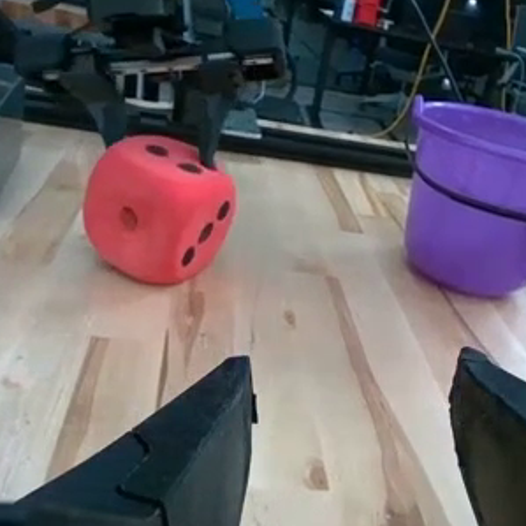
Q: From which side should air be blown at the red die at pixel (159,204) to move it toward the photo's middle, right or left?
A: left
Q: Placing a thin print of this photo face down on a lightbox and looking down through the paper, which side would the red die at pixel (159,204) appear on: left or right?
A: right
